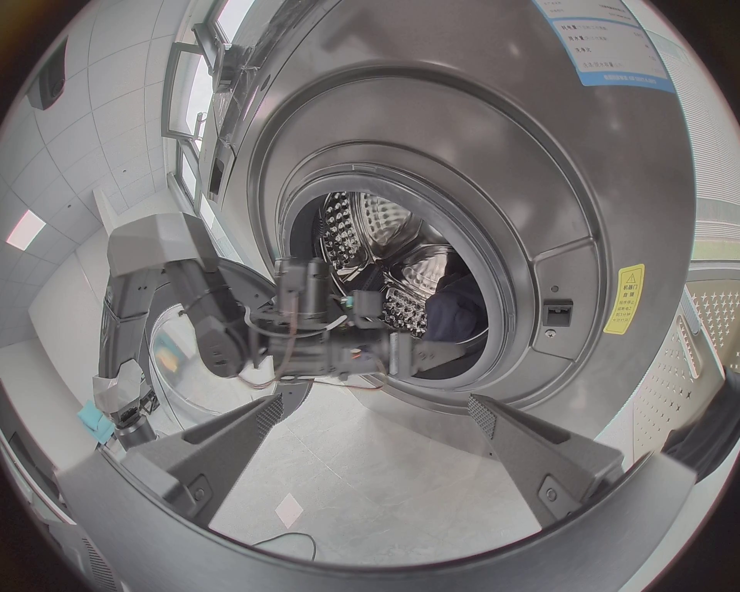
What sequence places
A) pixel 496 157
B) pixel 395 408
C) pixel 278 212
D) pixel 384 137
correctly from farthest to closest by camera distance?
pixel 395 408, pixel 278 212, pixel 384 137, pixel 496 157

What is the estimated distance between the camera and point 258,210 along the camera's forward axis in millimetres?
257

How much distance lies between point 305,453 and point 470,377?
2.199 feet

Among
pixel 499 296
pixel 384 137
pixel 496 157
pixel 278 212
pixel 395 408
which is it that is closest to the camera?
pixel 496 157

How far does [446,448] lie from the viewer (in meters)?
0.422

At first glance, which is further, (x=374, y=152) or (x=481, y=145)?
(x=374, y=152)

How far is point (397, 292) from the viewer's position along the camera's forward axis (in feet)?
1.946

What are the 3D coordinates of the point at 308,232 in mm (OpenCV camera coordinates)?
(-92, -94, 284)

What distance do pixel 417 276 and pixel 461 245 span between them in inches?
16.96

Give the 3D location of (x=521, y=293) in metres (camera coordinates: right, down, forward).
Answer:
(0.109, -0.001, 0.124)

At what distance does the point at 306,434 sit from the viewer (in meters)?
0.633

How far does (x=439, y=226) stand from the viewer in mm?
129

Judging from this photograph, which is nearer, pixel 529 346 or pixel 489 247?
pixel 489 247

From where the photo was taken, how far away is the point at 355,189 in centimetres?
14.7

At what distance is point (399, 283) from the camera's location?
1.939ft

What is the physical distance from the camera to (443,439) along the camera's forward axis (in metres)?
0.407

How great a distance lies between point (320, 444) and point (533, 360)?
70.2 centimetres

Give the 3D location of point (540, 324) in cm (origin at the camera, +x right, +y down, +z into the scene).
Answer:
(13.2, 2.3, 12.5)

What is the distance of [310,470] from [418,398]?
0.497 meters

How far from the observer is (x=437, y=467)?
38.8 cm

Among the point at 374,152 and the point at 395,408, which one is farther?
the point at 395,408

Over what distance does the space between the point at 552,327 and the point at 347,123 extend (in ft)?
0.708

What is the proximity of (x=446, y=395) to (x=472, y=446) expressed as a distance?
0.720ft
